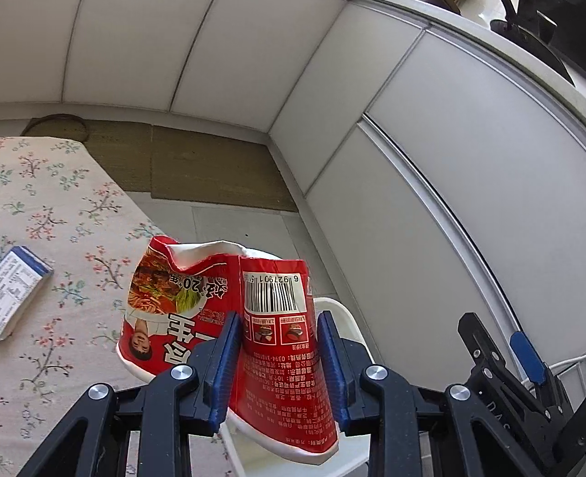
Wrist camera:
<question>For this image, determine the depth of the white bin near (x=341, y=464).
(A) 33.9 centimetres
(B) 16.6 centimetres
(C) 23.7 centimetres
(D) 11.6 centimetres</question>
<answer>C</answer>
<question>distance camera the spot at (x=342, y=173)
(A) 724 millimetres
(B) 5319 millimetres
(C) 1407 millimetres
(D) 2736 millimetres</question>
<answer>A</answer>
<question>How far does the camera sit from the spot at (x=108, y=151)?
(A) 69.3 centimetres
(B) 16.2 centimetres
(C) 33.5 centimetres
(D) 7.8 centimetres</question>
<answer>A</answer>
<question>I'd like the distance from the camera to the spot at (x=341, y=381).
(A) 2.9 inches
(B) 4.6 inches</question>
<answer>A</answer>
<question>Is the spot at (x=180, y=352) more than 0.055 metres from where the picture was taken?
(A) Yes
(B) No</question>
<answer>A</answer>
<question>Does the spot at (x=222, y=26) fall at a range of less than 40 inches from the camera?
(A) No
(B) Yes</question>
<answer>B</answer>
